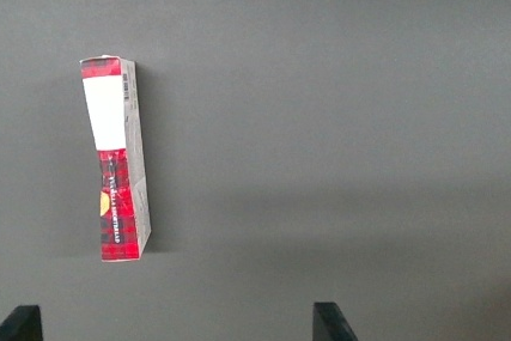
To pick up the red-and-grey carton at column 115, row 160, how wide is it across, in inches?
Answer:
2 in.
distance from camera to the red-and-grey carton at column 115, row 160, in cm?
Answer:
49 cm.
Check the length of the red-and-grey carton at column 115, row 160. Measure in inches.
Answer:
9 in.
